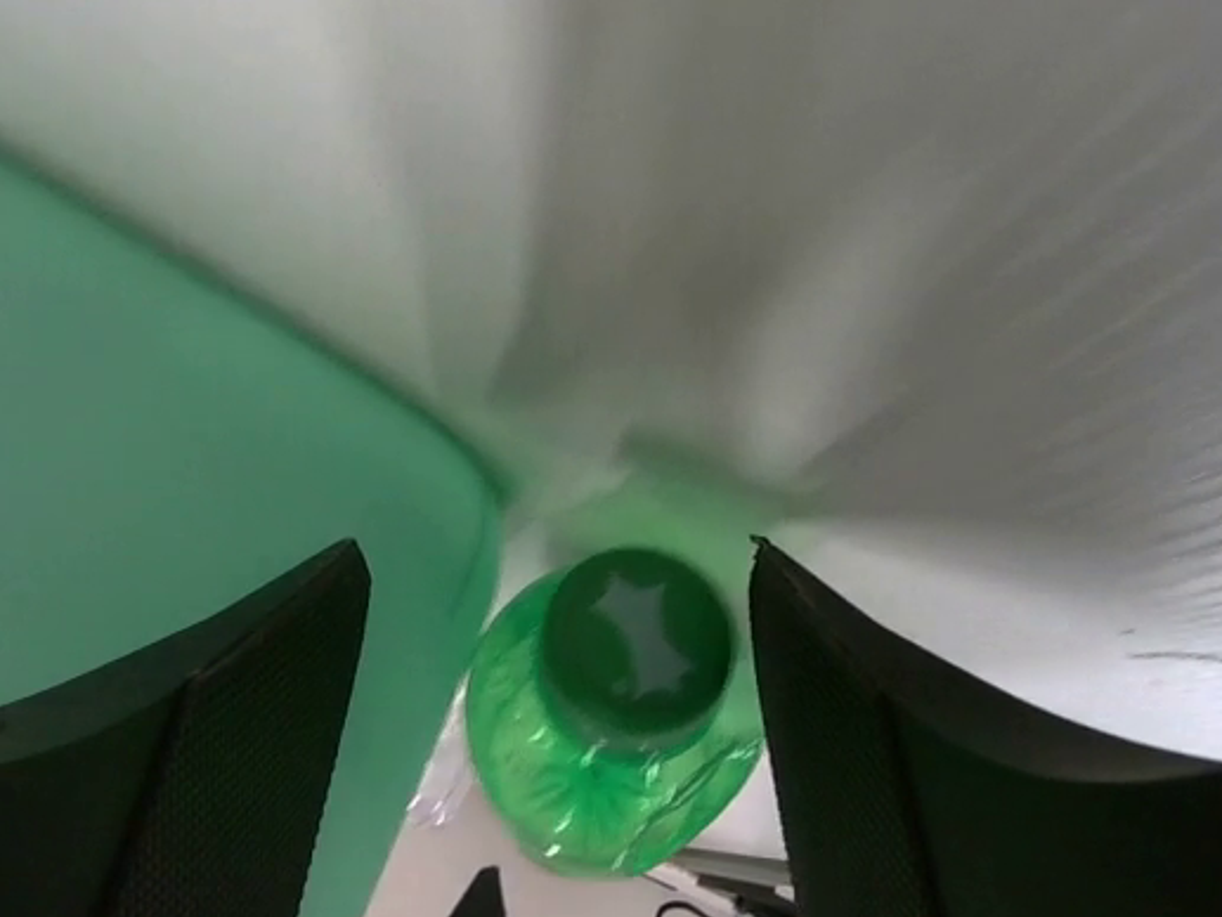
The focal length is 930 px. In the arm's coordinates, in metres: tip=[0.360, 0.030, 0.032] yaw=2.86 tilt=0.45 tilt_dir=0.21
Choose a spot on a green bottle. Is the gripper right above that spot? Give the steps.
Green bottle: at (603, 748)
Spot straight below the gripper: (605, 458)
Error right in the picture ≈ 0.018 m
Error up in the picture ≈ -0.018 m
Picture right, in the arm's axes = (cos(yaw), sin(yaw)) = (cos(2.86), sin(2.86)) = (-0.961, 0.278)
Picture up, in the arm's axes = (-sin(yaw), cos(yaw)) = (-0.278, -0.961)
Move = error right × picture right + error up × picture up = 0.018 × (-0.961, 0.278) + (-0.018) × (-0.278, -0.961) = (-0.012, 0.022) m
Goal = tip + move = (0.360, 0.030) + (-0.012, 0.022) = (0.348, 0.052) m
Distance to move = √((-0.012)² + 0.022²) = 0.025 m
Lined up (within 0.02 m)? 0.025 ≥ 0.02, so no
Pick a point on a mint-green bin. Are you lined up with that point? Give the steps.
Mint-green bin: at (88, 447)
Spot straight below the gripper: (605, 458)
Error right in the picture ≈ -0.072 m
Error up in the picture ≈ 0.014 m
Picture right, in the arm's axes = (cos(yaw), sin(yaw)) = (cos(2.86), sin(2.86)) = (-0.961, 0.278)
Picture up, in the arm's axes = (-sin(yaw), cos(yaw)) = (-0.278, -0.961)
Move = error right × picture right + error up × picture up = -0.072 × (-0.961, 0.278) + 0.014 × (-0.278, -0.961) = (0.065, -0.033) m
Goal = tip + move = (0.360, 0.030) + (0.065, -0.033) = (0.425, -0.003) m
Distance to move = √(0.065² + (-0.033)²) = 0.073 m
Lined up (within 0.02 m)? 0.073 ≥ 0.02, so no
